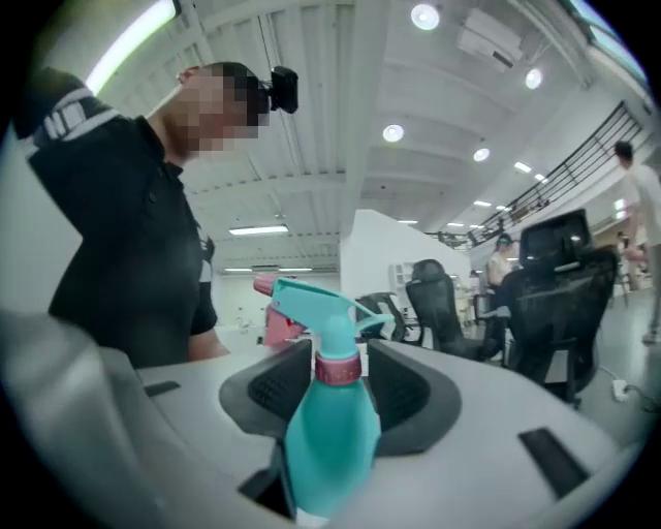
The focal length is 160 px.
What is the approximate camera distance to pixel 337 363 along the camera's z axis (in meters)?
0.085

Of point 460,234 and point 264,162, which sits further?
point 460,234

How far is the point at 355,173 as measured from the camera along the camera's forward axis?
1.709 metres

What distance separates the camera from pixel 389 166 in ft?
13.268

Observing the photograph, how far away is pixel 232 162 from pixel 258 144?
503mm

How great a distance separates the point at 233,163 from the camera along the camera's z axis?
1.637 meters

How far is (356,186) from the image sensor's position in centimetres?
193.0

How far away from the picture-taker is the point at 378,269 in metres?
3.598

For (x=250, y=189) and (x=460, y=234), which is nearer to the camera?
(x=250, y=189)

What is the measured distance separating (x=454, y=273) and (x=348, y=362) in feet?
17.576

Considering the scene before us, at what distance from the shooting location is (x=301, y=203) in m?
2.586

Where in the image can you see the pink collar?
(338, 369)

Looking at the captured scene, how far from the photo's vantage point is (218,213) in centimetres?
257.9

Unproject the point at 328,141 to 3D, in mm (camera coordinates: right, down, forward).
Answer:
(-89, -1363, 1490)

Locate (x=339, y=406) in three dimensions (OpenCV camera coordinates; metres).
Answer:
(0.001, 0.090, 0.077)

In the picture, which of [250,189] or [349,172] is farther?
[250,189]

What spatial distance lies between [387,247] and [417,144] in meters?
2.963

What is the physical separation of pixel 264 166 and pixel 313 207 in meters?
1.129
